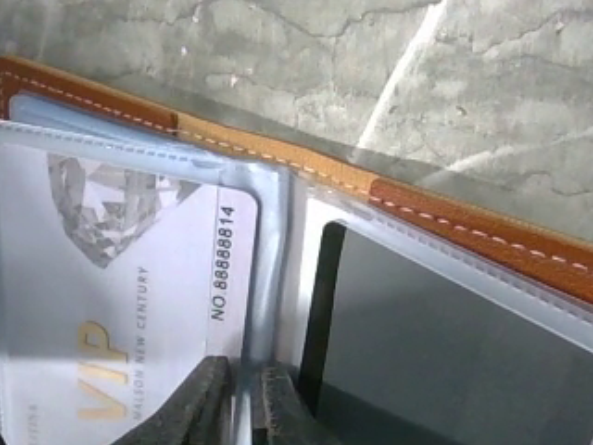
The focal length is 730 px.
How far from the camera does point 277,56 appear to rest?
0.430 ft

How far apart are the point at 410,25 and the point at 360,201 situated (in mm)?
30

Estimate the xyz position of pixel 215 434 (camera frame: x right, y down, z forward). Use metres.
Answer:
(-0.013, 0.034, 0.115)

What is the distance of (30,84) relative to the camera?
0.540 ft

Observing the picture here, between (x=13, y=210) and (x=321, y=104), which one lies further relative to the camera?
(x=13, y=210)

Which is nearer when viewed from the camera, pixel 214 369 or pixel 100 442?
pixel 214 369

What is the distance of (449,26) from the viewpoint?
0.11 meters

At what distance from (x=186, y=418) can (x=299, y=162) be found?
5.1 centimetres

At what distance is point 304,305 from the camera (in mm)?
138

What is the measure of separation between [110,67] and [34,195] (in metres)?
0.03

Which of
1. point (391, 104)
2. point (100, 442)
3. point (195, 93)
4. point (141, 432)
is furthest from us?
point (100, 442)

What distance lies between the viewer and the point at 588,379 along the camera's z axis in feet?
0.35

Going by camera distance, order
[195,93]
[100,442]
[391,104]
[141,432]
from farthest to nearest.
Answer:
[100,442], [195,93], [391,104], [141,432]

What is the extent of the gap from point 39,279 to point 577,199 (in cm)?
10.8

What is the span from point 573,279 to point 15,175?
10.9 cm

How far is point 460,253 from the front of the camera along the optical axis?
0.389 feet

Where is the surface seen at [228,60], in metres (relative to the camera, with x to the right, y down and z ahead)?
(-0.013, -0.030, 0.137)

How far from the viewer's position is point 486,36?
0.361 ft

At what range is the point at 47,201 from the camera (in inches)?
5.90

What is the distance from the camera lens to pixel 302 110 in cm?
13.1

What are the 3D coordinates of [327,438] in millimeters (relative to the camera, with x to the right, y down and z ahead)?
(4, 29, 97)

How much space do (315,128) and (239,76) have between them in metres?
0.02

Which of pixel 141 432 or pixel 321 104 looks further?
pixel 321 104
